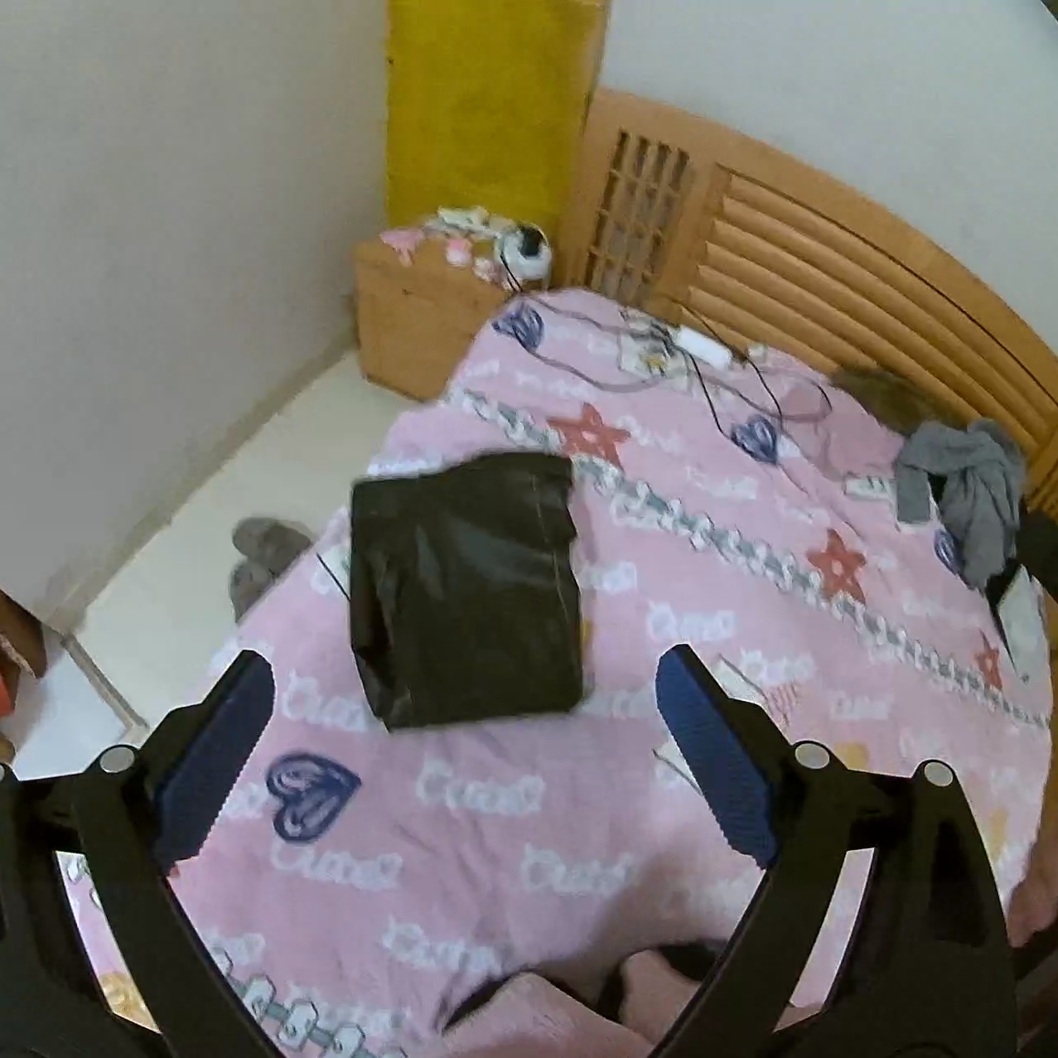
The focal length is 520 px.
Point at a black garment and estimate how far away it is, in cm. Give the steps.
Location: (471, 588)
Opposite edges: (347, 597), (577, 583)
Span in pixels = √((577 - 347)² + (597 - 583)²) = 230 px
Actual span ≈ 30.6 cm
Depth = focal length × actual span / span in pixels = 520 × 30.6 / 230 = 69.2 cm
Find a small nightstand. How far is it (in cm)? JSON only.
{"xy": [413, 323], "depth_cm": 125.0}
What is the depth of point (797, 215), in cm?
81.4
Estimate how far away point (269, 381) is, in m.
1.372
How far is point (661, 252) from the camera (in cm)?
104.0
